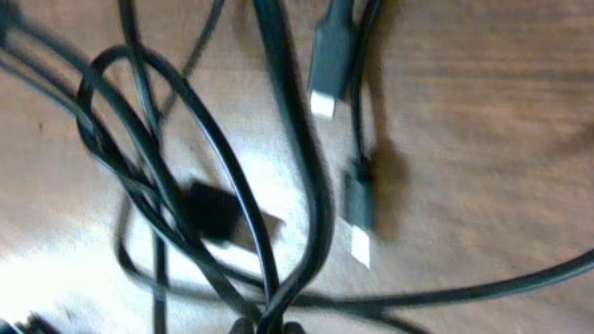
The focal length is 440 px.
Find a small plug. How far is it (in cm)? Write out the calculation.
Position in the image: (337, 30)
Endpoints: (314, 45), (352, 51)
Size in the image = √((352 - 314)² + (51 - 45)²) = 38 px
Actual size ≈ 1.2 cm
Depth = focal length × actual size / size in the image = 440 × 1.2 / 38 = 13.9 cm
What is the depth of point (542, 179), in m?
0.112
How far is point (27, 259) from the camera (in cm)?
41.8
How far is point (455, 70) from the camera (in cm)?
11.8
